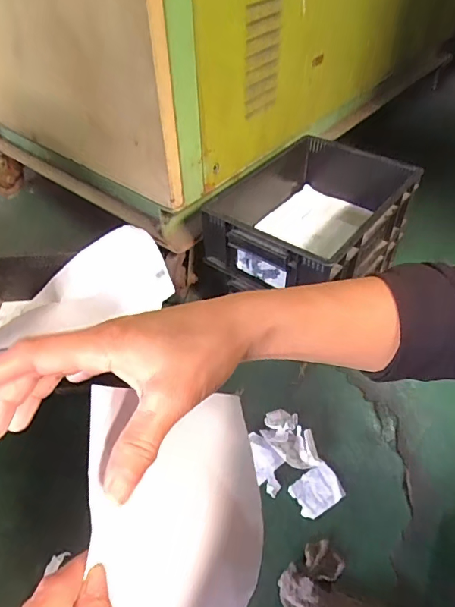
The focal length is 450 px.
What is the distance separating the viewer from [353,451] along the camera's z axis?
2.222ft

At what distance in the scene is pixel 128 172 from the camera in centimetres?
74.8

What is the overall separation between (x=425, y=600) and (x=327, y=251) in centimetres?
54.4

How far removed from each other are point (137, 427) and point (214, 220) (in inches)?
21.47

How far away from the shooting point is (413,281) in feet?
0.904

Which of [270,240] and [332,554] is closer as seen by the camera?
[332,554]

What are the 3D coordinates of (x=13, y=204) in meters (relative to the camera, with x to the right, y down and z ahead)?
(-0.577, -0.267, 1.209)

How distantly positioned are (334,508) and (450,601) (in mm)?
160

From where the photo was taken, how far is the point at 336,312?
25.5 cm

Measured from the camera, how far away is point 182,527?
1.049 feet

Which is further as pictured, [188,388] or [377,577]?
[377,577]

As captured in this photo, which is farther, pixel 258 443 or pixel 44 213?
pixel 44 213

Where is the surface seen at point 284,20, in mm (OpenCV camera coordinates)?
(98, -482, 766)

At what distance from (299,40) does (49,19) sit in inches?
17.59

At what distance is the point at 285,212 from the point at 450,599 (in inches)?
26.37

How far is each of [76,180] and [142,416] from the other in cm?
83.8

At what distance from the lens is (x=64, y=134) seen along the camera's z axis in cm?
77.2

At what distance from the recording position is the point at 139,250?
78.4 centimetres

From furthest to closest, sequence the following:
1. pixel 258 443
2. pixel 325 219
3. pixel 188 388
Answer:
pixel 325 219
pixel 258 443
pixel 188 388

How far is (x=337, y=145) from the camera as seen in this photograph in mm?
861

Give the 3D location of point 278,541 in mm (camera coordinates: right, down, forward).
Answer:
(67, 309, 584)

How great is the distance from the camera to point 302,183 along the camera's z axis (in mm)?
916

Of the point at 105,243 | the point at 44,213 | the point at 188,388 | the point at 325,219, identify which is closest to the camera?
the point at 188,388
